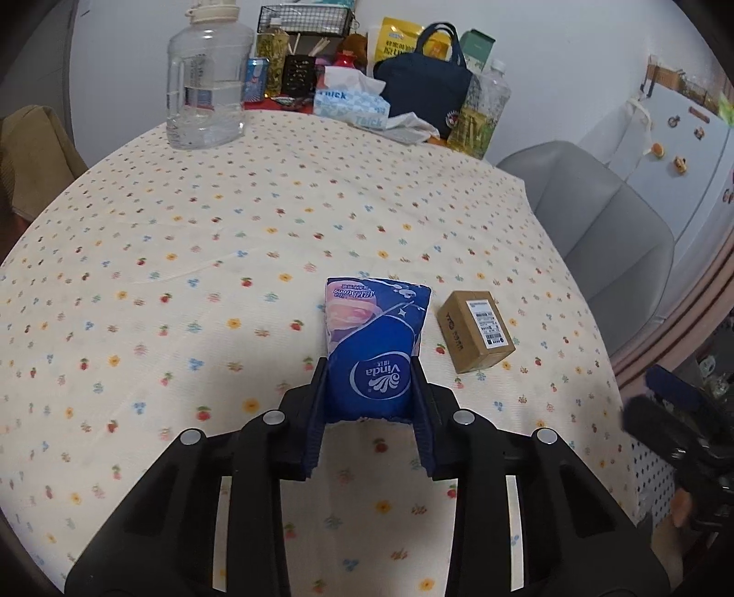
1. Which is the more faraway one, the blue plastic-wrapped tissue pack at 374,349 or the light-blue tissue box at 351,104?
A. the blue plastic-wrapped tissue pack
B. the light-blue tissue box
B
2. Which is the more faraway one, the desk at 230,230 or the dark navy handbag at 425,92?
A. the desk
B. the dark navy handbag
B
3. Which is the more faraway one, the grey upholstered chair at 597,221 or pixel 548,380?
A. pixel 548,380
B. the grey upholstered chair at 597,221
B
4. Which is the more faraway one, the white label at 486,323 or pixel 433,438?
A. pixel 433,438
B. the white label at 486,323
B
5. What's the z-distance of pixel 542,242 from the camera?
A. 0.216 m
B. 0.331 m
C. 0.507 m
B
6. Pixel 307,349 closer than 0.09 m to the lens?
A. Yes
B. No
B
